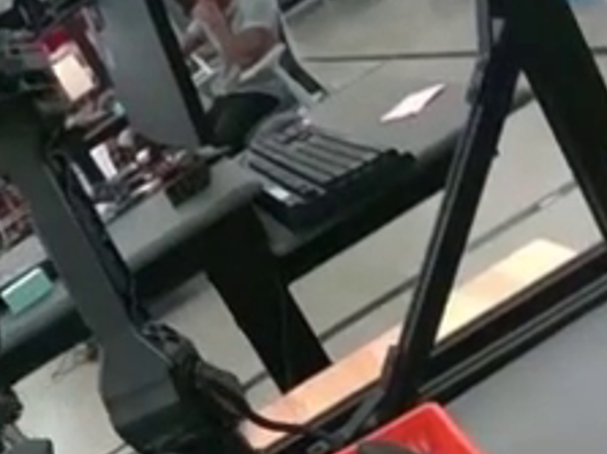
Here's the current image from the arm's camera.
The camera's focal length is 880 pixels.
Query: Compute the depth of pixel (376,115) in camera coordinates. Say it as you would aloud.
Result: One hundred thirty-four centimetres.
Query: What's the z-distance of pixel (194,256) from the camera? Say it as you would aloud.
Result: One hundred seven centimetres.
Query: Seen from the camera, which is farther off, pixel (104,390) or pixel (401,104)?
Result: Pixel (401,104).
